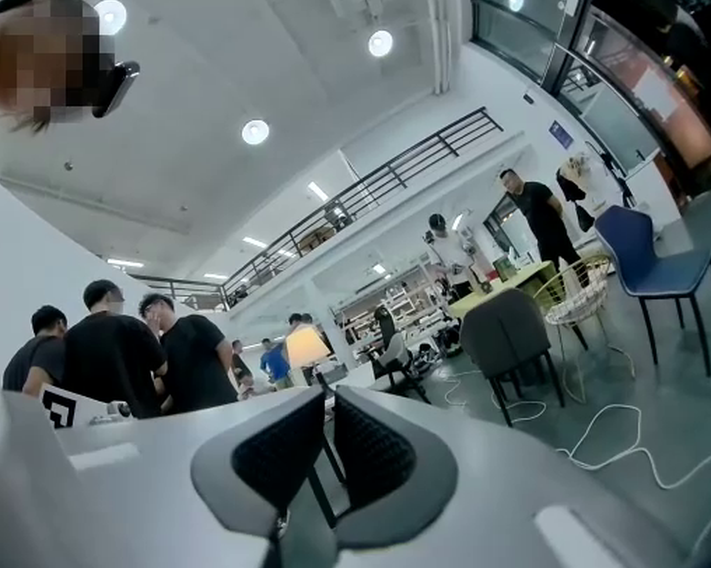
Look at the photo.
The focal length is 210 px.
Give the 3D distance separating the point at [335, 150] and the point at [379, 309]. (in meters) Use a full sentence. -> The estimated distance from the point at [379, 309] to the point at [335, 150] is 4.25 meters.
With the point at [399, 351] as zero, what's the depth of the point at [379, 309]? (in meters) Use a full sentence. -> With the point at [399, 351] set to zero depth, the point at [379, 309] sits at 0.74 meters.
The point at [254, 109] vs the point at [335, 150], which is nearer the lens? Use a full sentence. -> The point at [254, 109] and the point at [335, 150] differ in depth, and the closer of them is the point at [254, 109].
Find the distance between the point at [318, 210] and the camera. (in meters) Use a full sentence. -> The point at [318, 210] sits 4.45 meters from the camera.
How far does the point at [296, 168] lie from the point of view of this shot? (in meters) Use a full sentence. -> The point at [296, 168] is at a depth of 4.82 meters.
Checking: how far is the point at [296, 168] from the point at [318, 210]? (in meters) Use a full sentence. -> The distance from the point at [296, 168] to the point at [318, 210] is 1.52 meters.
